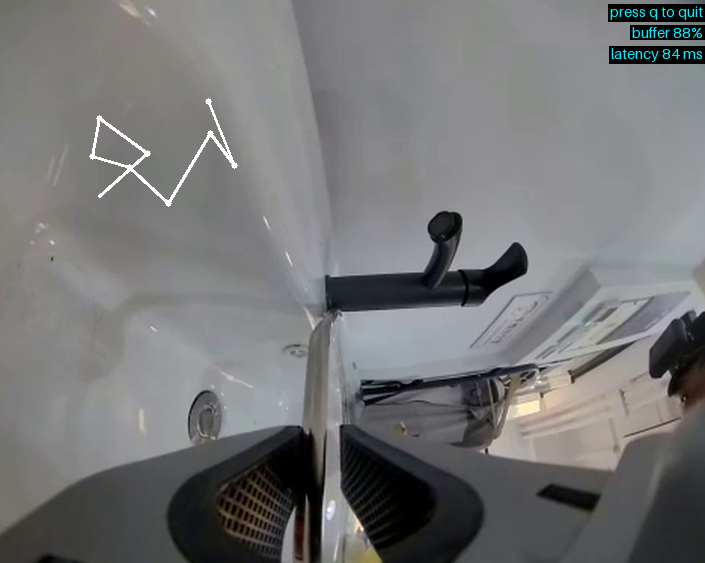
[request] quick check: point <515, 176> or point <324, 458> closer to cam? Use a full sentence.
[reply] Point <515, 176> and point <324, 458> differ in depth, and the closer of them is point <324, 458>.
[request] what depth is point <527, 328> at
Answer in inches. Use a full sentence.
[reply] The distance from the camera to point <527, 328> is 22.6 inches.
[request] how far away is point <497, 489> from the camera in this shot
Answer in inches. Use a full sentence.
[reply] The distance between the camera and point <497, 489> comes out to 1.6 inches.
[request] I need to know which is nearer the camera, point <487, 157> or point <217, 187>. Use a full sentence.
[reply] Measured from the camera, the closer of point <487, 157> and point <217, 187> is point <217, 187>.
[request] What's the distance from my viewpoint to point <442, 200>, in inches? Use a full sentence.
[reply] Looking through the camera, point <442, 200> is about 10.5 inches away.
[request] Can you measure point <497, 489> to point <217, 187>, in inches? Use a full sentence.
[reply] A straight line from point <497, 489> to point <217, 187> would be 5.5 inches long.
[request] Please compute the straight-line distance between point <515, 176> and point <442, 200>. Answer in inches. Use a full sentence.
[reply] Taking depth into account, point <515, 176> and point <442, 200> are 4.0 inches apart.
